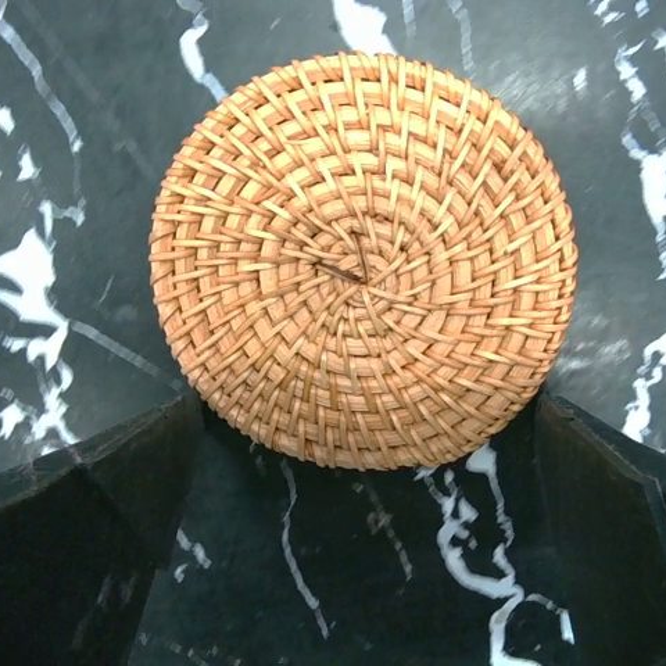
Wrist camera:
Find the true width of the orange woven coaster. 0.09 m
